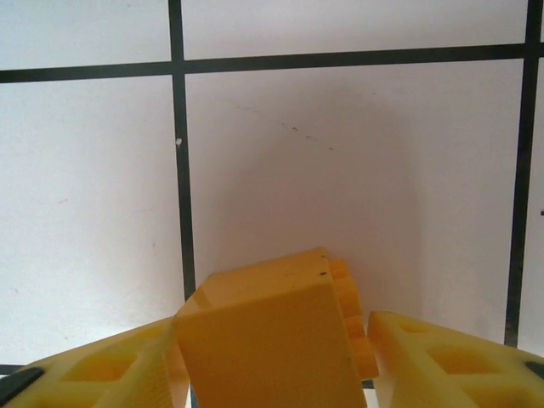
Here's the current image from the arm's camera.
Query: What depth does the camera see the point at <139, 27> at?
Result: 9.9 cm
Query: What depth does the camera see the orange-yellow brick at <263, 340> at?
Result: 7.5 cm
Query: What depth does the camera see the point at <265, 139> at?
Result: 10.1 cm
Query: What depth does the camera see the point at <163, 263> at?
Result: 10.9 cm
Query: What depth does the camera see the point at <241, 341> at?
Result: 7.5 cm
